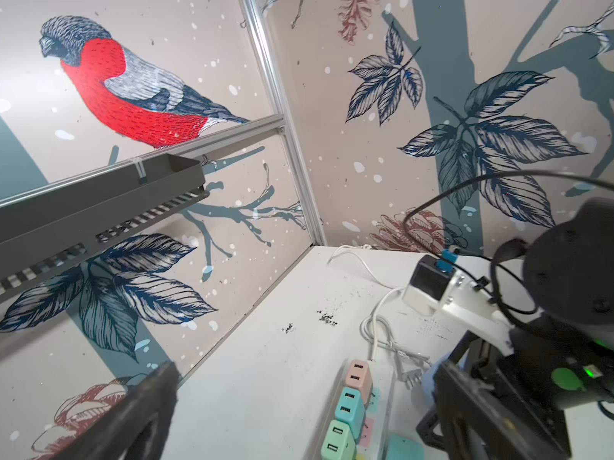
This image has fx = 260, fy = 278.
What's the camera's distance to the surface at column 537, row 143?
A: 34.0 cm B: 50.7 cm

B

Based on this photo, what's the distance between the surface at column 301, row 318 and the surface at column 548, row 86?
A: 64.2 cm B: 170.2 cm C: 104.6 cm D: 277.1 cm

A

How far is the surface at column 193, row 170 from the surface at column 184, row 73?
A: 29.9 cm B: 50.3 cm

A

Say how far the surface at column 537, row 143 is from the surface at column 45, row 296.
A: 92.4 cm B: 42.4 cm

A

quick check: the surface at column 548, row 86 or the surface at column 184, row 73 closer to cam?
A: the surface at column 184, row 73 B: the surface at column 548, row 86

B

